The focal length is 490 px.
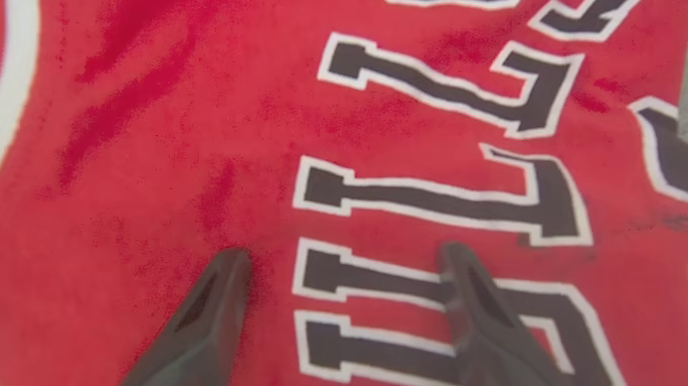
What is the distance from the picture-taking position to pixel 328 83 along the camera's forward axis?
138 millimetres

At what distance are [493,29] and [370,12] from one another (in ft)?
0.122

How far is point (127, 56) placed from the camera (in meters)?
0.135

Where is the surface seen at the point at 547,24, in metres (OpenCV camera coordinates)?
(0.062, -0.051, 0.147)

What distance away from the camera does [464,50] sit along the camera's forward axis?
0.145 meters

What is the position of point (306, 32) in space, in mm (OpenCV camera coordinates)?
(-11, -47, 145)

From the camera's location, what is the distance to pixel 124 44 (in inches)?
5.31

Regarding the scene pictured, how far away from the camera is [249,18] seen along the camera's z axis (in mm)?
146

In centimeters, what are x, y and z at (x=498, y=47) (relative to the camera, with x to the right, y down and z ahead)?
(4.6, -4.3, 14.5)

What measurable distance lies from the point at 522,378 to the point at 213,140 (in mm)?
94

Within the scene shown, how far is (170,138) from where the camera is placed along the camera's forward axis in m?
0.128

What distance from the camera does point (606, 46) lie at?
0.472ft

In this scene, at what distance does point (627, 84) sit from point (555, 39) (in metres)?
0.025

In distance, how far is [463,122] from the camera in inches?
5.21

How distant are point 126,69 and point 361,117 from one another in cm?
6.3

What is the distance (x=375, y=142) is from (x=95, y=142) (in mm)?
69

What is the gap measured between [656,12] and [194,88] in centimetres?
14.1

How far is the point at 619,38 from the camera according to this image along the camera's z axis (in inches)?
5.71
